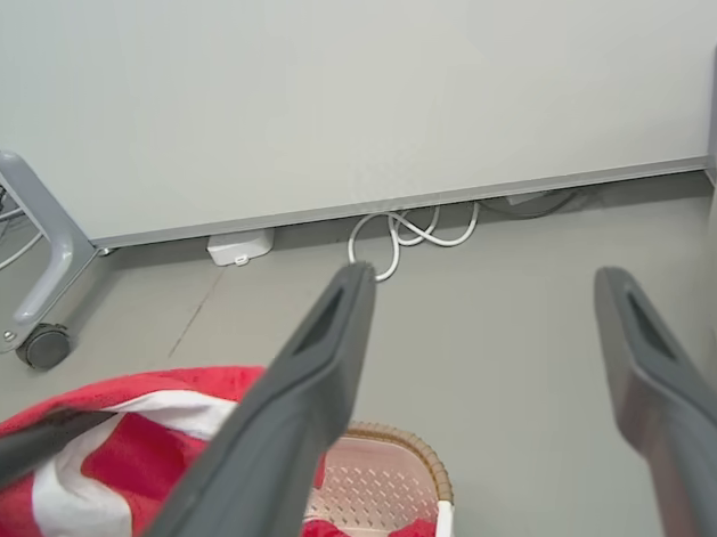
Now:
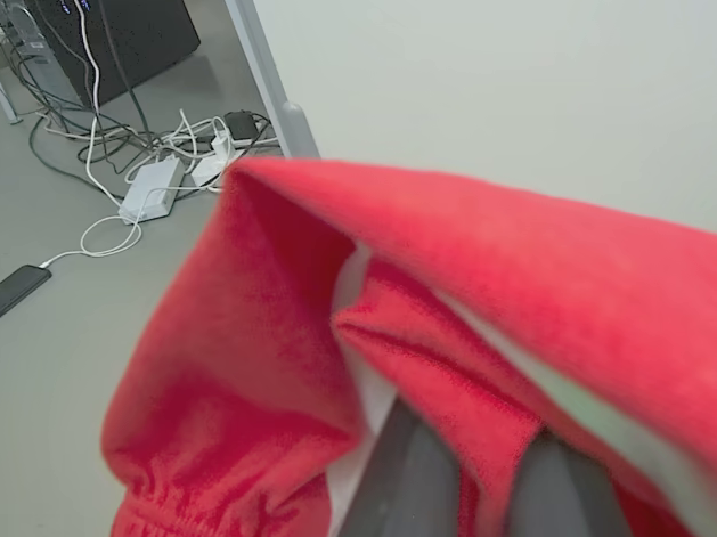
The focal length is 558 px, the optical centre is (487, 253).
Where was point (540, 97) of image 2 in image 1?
[269, 79]
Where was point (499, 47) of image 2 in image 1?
[207, 35]
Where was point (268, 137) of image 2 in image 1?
[10, 207]
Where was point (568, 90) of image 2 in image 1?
[293, 65]
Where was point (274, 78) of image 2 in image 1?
out of view
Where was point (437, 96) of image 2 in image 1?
[162, 104]
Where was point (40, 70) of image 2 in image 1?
out of view
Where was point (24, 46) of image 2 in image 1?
out of view
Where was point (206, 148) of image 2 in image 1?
out of view
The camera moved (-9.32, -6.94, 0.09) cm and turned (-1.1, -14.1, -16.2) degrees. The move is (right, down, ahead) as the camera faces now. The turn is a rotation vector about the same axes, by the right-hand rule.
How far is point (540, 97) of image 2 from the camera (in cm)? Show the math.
Same point in image 1: (269, 79)
Lens distortion: small
Without the rotation = (269, 79) rotated by (1.1, 14.1, 16.2) degrees = (468, 44)
Parallax in x = 468 - 540 = -72 px
Pixels from centre = 468 - 487 = -19 px
Depth = (focal length * move right - pixels from centre * move ahead) / parallax = (558 * (-9.32) - (-19) * 0.09) / (-72) = (-5200.56 - (-1.71)) / (-72) = -5198.85 / (-72) = 72.2 cm
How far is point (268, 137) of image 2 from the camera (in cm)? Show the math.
Same point in image 1: (10, 207)
Lens distortion: too large to triangulate
Depth by eye ≈ 135.3 cm
